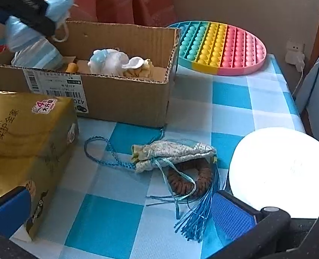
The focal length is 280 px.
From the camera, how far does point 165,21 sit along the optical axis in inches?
40.73

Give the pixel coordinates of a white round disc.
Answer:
(288, 169)

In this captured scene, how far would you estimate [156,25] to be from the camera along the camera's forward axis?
3.247 feet

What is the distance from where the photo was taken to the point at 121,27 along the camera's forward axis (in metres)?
0.380

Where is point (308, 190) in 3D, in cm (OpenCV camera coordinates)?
(10.7, 4.3, 17.7)

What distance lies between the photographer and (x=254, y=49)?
1.560 feet

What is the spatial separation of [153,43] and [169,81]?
0.370ft

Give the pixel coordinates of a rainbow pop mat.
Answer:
[222, 48]

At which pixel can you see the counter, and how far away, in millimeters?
(229, 93), 388 millimeters

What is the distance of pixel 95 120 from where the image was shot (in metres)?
0.328

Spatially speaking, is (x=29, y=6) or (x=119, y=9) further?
(x=119, y=9)

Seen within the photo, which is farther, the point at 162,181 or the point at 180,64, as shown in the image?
the point at 180,64

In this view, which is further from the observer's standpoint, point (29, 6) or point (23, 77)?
point (23, 77)

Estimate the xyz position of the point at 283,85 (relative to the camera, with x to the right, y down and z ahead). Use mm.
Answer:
(199, -69, 414)

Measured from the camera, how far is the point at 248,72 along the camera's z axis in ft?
1.409

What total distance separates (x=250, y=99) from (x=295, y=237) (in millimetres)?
320

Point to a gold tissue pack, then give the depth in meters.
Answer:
[11, 142], 0.211 meters

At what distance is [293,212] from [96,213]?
162 millimetres

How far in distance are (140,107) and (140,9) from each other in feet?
1.849

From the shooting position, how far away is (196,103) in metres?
0.365

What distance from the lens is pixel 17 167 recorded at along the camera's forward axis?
0.633 feet
